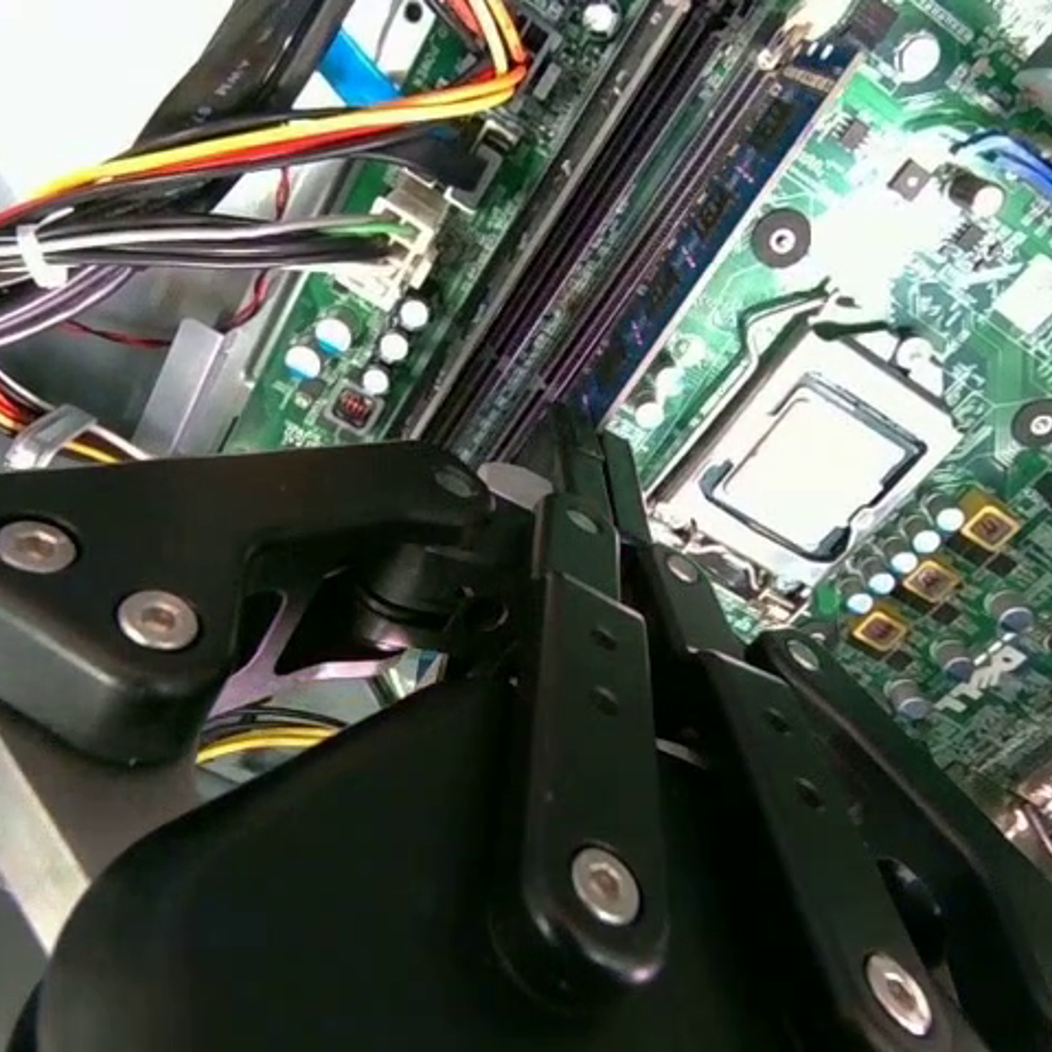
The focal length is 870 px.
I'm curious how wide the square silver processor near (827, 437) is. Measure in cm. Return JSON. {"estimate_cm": 5.5}
